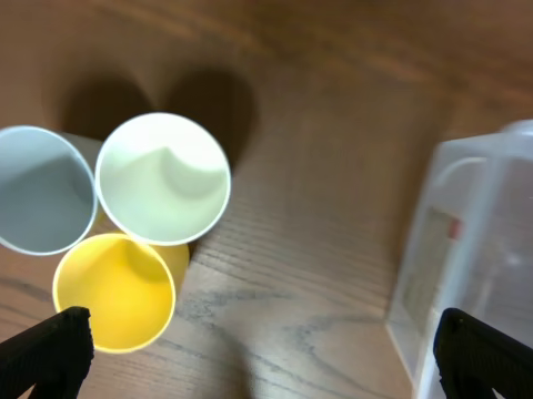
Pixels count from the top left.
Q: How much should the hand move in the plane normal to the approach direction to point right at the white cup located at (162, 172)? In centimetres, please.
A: Left by 7.4 centimetres, down by 3.1 centimetres.
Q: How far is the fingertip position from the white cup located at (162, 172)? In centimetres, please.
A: 20.9 centimetres.
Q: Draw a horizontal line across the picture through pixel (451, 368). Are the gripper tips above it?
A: Yes.
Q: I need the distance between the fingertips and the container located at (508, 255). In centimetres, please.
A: 27.8 centimetres.
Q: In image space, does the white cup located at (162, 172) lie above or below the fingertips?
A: Above.
